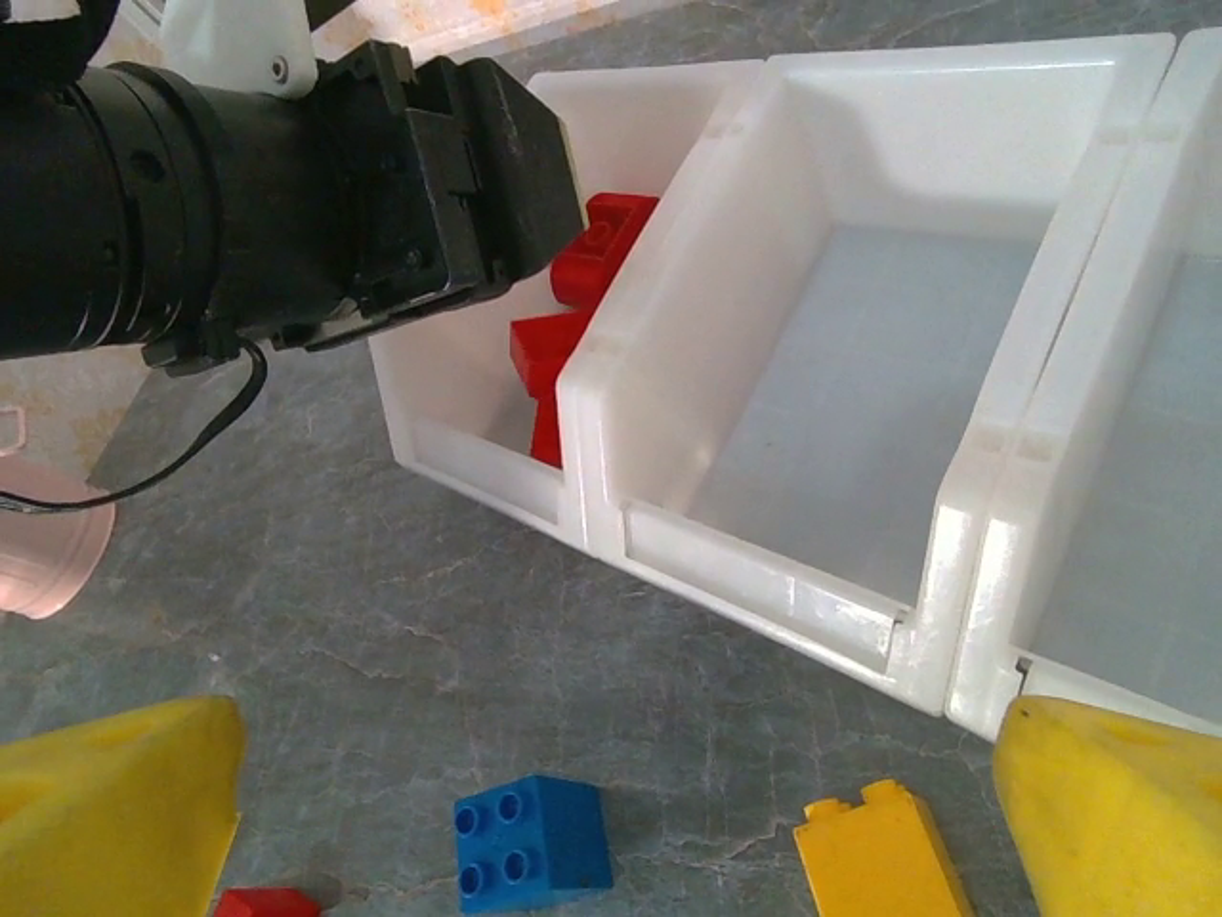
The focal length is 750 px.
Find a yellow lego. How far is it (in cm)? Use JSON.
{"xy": [875, 860], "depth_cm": 18.1}
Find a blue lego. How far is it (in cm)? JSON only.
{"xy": [527, 835], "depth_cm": 21.8}
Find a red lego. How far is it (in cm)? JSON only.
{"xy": [587, 266], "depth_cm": 34.4}
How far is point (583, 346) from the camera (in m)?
0.24
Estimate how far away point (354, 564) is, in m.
0.36
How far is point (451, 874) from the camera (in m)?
0.27
